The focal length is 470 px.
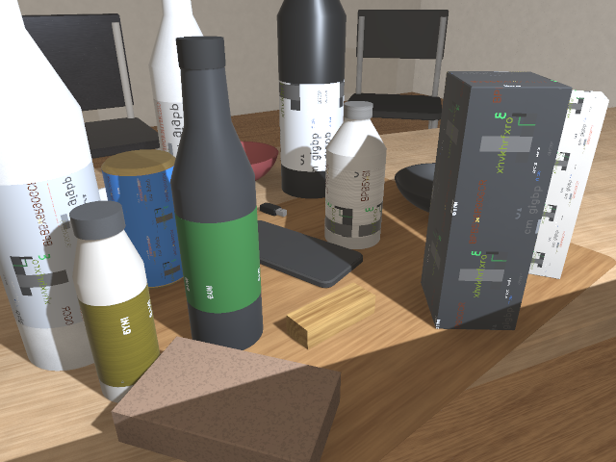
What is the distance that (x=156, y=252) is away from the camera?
1.448 feet

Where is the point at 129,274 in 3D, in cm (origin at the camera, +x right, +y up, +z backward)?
(-11.2, -2.7, -29.7)

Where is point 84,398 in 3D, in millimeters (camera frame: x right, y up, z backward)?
(-158, -119, -336)

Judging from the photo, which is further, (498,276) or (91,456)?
(498,276)

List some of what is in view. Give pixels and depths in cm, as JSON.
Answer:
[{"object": "can", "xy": [147, 210], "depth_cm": 42.1}, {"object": "bottle", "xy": [215, 205], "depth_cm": 32.0}, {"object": "phone", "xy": [304, 255], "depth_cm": 50.3}, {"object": "plug", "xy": [272, 210], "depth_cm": 60.9}]

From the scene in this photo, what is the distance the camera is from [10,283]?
0.330 metres

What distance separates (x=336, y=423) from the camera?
31.6 cm

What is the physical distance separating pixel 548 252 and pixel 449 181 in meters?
0.172

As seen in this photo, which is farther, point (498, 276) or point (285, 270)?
point (285, 270)

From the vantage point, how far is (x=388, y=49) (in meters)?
2.311

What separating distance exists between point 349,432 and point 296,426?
0.158 ft

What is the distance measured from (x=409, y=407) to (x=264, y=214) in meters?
0.348

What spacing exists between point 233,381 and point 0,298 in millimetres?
279

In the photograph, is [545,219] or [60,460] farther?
[545,219]

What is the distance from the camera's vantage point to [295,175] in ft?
2.154

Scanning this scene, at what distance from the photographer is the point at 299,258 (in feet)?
1.632

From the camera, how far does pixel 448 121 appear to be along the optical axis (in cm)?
37.4

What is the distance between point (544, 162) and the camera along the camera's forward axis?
33.7cm
